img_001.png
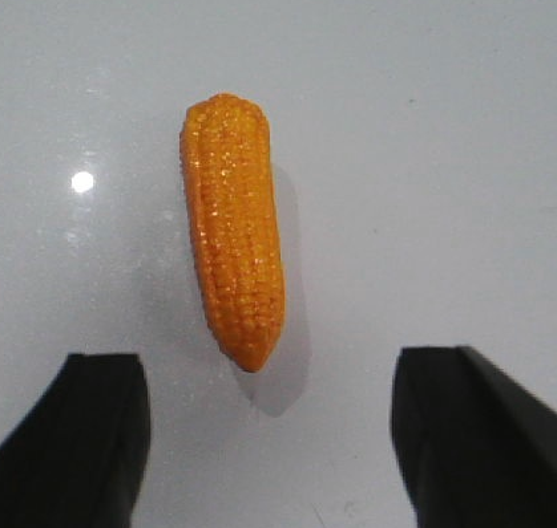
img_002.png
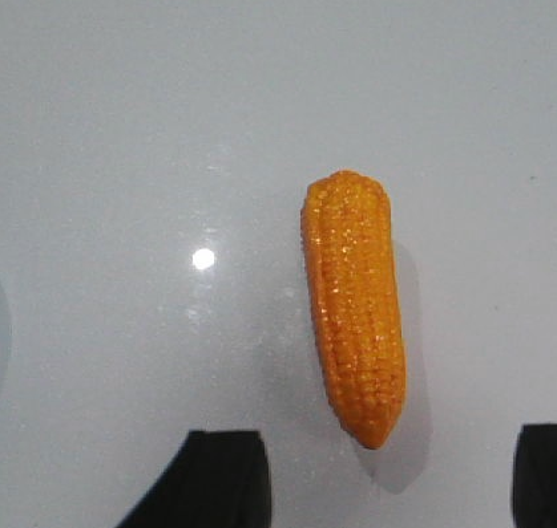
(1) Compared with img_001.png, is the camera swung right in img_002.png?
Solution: no
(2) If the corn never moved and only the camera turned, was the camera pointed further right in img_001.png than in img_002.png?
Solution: yes
